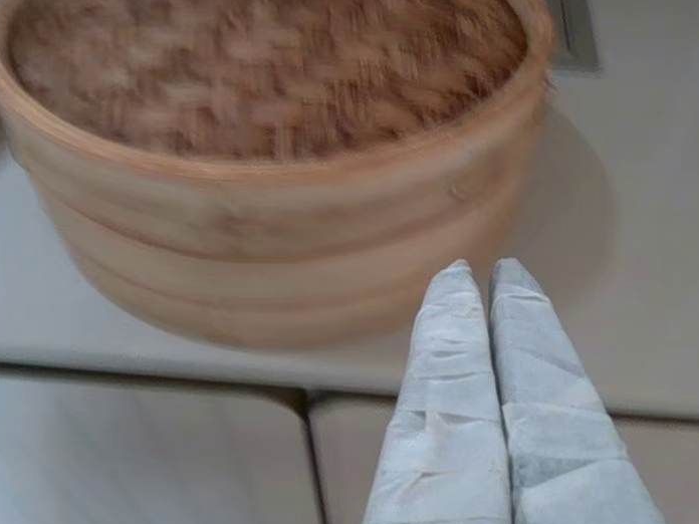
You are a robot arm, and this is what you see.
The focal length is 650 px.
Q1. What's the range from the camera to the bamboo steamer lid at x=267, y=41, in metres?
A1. 0.387

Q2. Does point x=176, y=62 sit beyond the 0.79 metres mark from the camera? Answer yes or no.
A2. No.

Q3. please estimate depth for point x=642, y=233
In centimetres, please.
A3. 39.4

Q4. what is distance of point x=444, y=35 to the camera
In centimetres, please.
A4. 36.9

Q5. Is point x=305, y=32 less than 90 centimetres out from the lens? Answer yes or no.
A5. Yes.

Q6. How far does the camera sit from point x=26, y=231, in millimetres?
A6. 404

